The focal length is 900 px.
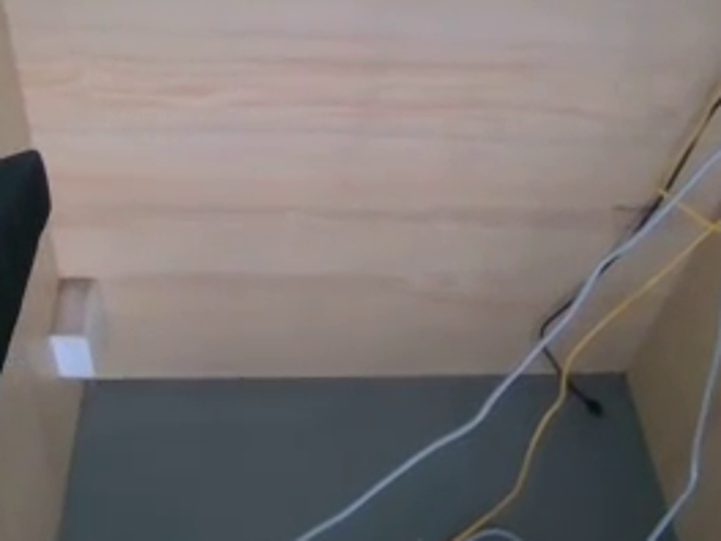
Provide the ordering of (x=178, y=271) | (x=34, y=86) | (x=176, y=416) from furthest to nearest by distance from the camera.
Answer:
(x=176, y=416)
(x=178, y=271)
(x=34, y=86)

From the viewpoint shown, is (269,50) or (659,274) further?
(659,274)

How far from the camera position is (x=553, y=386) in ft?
3.83

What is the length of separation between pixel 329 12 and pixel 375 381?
537 millimetres

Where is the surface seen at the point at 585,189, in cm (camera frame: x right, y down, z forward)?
(22.8, -8.1, 93.9)

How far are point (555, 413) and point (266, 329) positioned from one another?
0.38m

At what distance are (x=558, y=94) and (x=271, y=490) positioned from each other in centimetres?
54.9

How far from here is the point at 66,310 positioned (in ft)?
3.14

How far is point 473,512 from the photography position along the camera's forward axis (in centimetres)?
107.0

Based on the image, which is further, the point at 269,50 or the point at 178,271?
the point at 178,271

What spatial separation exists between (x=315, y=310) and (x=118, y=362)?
0.25 meters

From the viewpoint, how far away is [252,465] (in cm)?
106.9

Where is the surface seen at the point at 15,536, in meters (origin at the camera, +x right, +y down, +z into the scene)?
(-0.321, 0.246, 0.835)

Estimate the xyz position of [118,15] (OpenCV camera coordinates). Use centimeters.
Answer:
(-19.7, -20.5, 71.4)

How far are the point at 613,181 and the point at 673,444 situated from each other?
34.7cm

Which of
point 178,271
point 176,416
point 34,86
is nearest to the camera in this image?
point 34,86

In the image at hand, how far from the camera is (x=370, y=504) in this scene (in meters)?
1.06

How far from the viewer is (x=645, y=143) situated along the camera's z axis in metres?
0.90

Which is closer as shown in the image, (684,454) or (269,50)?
(269,50)

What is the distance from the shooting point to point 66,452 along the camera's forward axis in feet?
3.39

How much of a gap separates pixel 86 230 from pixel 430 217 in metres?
0.35

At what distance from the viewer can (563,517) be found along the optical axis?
1.08 meters

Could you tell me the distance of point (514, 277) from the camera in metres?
1.04
